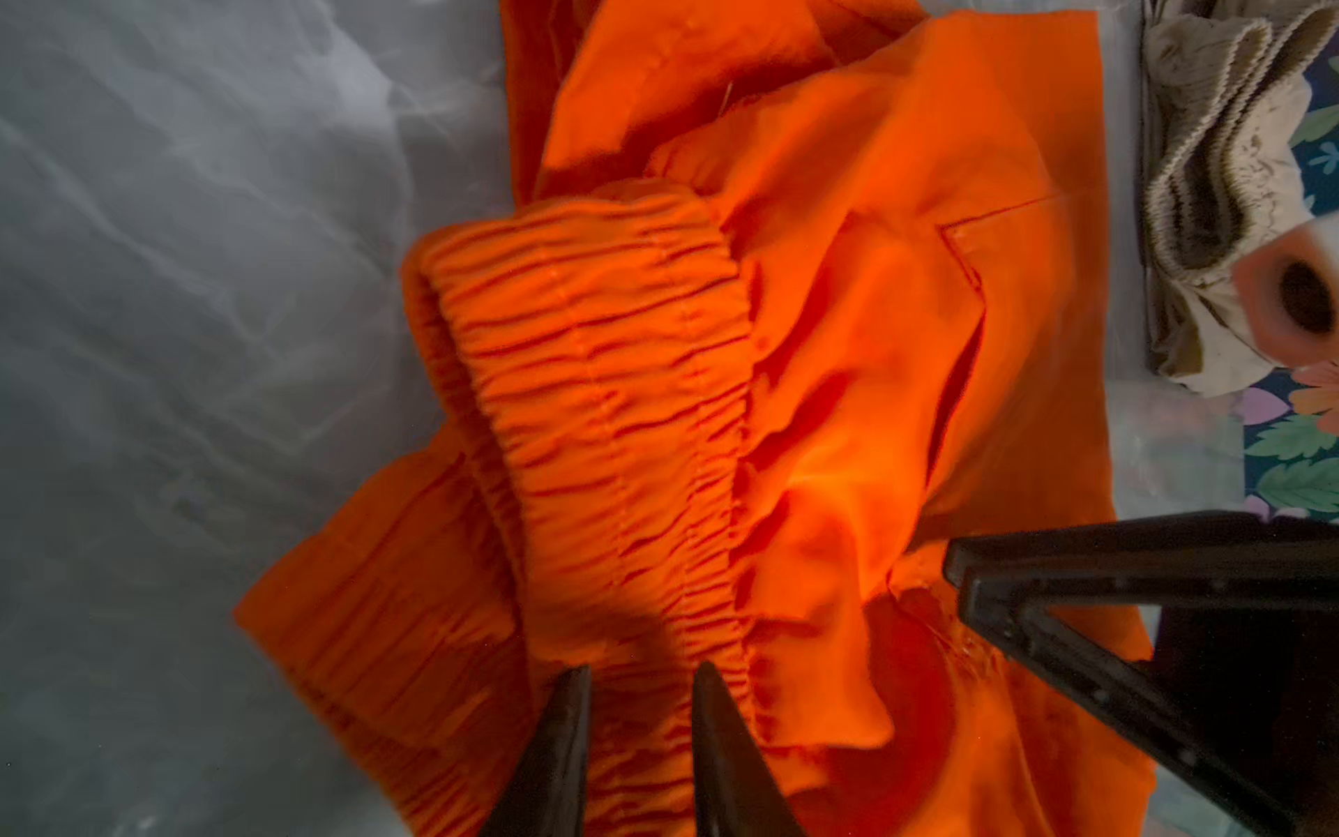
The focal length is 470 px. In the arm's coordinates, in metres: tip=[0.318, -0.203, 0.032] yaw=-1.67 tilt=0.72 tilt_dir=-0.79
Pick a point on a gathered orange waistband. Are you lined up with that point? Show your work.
Gathered orange waistband: at (580, 376)
Going straight down, the gripper lands at: (639, 693)
Gap right in the image ≈ -0.019 m
Gap up in the image ≈ 0.056 m
Image right, in the arm's axes = (cos(yaw), sin(yaw)) = (cos(-1.67), sin(-1.67)) = (-0.099, -0.995)
Image up, in the arm's axes = (-sin(yaw), cos(yaw)) = (0.995, -0.099)
Move = gap right · image right + gap up · image up = -0.019 · (-0.099, -0.995) + 0.056 · (0.995, -0.099) = (0.058, 0.013) m
Goal = tip + move = (0.318, -0.203) + (0.058, 0.013) = (0.376, -0.190) m
Distance to move = √(0.058² + 0.013²) = 0.059 m
Lined up (within 0.02 m)? 0.059 ≥ 0.02, so no
